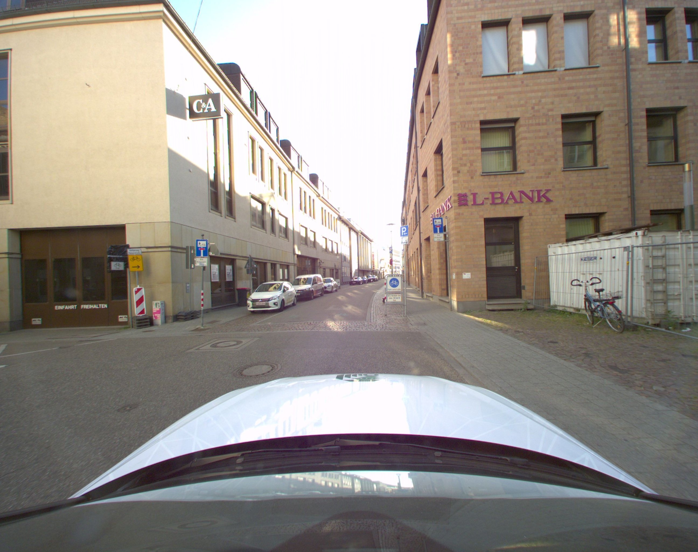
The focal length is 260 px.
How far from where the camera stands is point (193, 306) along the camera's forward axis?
11.6 m

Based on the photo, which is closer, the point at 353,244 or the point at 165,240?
the point at 165,240

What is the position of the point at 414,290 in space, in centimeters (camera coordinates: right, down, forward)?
(537, 142, 2315)

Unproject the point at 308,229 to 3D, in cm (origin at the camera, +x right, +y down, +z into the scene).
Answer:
(-517, -505, 2965)

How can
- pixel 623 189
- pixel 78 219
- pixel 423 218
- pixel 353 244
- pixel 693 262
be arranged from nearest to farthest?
pixel 693 262 < pixel 623 189 < pixel 78 219 < pixel 423 218 < pixel 353 244

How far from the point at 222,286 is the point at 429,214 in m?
11.8

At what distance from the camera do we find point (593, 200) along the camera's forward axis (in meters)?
9.78

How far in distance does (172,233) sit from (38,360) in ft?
19.8

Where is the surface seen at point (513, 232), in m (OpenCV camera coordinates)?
(6.38, -1.65, 10.45)

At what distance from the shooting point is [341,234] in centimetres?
4589

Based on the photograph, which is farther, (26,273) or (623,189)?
(26,273)

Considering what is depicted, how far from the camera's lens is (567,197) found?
9884 mm

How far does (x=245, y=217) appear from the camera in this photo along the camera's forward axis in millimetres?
16433

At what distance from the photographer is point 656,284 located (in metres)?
6.57

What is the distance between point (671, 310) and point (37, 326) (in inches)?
859

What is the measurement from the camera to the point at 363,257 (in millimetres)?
68858

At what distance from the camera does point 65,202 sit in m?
10.6

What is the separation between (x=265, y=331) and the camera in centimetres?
772

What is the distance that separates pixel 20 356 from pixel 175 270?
500cm

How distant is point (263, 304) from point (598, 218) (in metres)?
14.3

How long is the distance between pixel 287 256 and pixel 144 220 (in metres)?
13.5

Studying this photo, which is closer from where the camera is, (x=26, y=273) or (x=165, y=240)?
(x=165, y=240)

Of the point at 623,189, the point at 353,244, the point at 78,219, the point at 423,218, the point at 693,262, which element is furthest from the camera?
the point at 353,244
